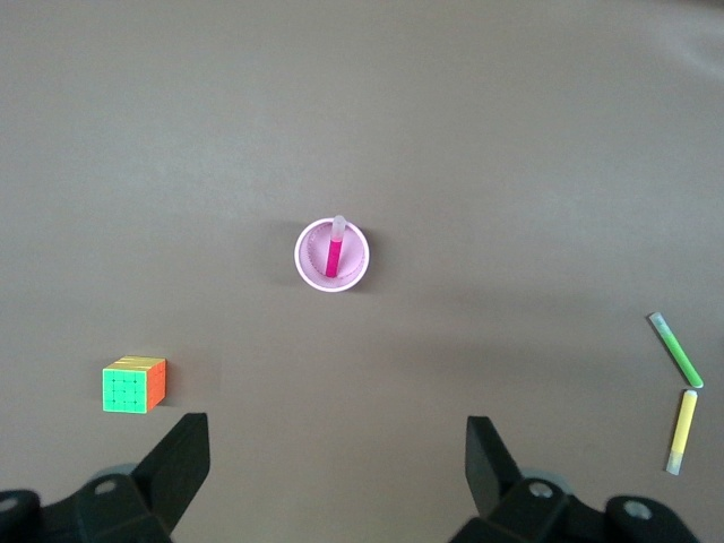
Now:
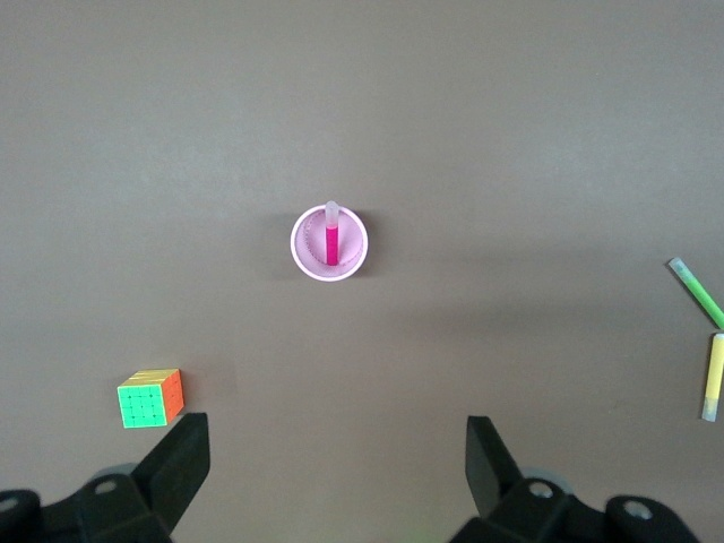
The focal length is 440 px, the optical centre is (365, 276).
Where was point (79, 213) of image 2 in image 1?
[92, 194]
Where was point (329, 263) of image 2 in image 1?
[328, 274]
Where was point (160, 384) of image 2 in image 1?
[145, 371]
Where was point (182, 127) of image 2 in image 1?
[205, 126]
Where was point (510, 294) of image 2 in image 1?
[497, 327]
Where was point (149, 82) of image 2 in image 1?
[180, 79]
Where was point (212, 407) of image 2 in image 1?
[194, 401]
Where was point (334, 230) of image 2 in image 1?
[338, 243]
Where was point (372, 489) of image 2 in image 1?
[340, 502]
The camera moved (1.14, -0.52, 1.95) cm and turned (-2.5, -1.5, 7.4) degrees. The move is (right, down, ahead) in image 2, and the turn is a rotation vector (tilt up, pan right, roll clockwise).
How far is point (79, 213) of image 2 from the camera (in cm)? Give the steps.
In image 1: (92, 194)
Lens distortion: small
Corrected for the turn = (92, 194) rotated by (2.5, 1.5, -7.4) degrees = (96, 210)
Shift in x = 96 − 79 = 17 px
Pixels from centre = 96 − 365 = -269 px
Depth = (focal length × move right − pixels from centre × move ahead) ÷ shift = (440 × 1.14 − (-269) × 1.95) ÷ 17 = (501.6 − (-524.55)) ÷ 17 = 1026.15 ÷ 17 = 60.4 cm
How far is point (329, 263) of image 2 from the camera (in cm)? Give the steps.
In image 1: (328, 274)
Lens distortion: small
Corrected for the turn = (328, 274) rotated by (2.5, 1.5, -7.4) degrees = (338, 259)
Shift in x = 338 − 329 = 9 px, too small to triangulate
Estimated depth ≈ 59.6 cm
